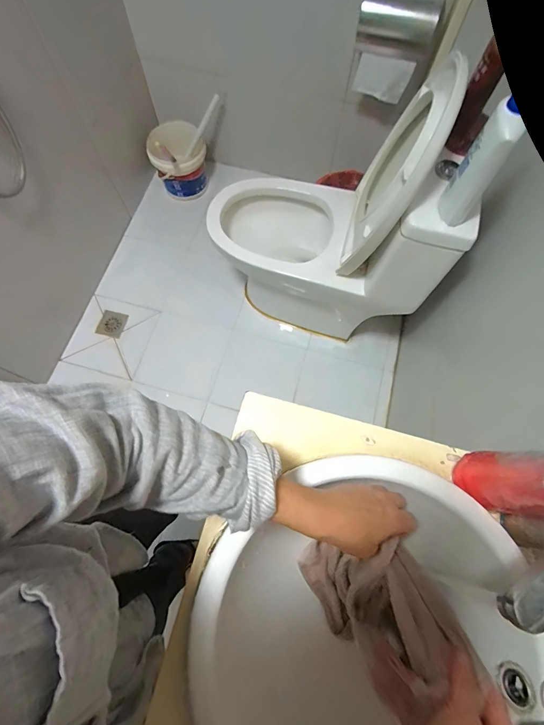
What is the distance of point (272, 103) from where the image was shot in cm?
137.8

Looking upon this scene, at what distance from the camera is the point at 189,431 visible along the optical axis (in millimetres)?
289

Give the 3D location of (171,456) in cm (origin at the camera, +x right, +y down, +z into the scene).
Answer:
(-7.8, 7.4, 27.0)

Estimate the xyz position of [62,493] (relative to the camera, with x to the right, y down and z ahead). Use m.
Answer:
(-0.124, 0.077, 0.205)

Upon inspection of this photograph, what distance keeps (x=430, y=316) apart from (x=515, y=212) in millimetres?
364

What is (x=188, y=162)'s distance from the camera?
149.6 cm

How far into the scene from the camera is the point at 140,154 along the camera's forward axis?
1.43 meters

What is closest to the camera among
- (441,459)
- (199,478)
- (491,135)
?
(199,478)

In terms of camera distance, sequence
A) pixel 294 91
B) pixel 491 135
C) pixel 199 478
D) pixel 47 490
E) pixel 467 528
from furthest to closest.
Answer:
pixel 294 91 > pixel 491 135 > pixel 467 528 > pixel 199 478 > pixel 47 490

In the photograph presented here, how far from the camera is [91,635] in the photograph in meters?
0.22

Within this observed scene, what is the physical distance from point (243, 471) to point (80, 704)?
0.555 feet

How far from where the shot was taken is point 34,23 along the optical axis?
909 mm

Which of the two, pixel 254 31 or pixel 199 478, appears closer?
pixel 199 478

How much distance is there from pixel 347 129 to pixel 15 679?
1.60m

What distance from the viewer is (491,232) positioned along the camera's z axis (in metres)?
0.89

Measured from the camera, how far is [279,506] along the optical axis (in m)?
0.31

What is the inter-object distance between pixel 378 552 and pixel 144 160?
1.65 metres

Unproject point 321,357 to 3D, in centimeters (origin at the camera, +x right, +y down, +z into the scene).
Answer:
(19.9, -1.9, 139.4)

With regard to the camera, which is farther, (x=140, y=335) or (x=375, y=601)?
(x=140, y=335)

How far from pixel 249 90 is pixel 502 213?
3.609 ft

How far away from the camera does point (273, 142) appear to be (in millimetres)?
1507

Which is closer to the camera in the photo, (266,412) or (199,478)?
(199,478)

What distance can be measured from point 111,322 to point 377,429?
51.09 inches
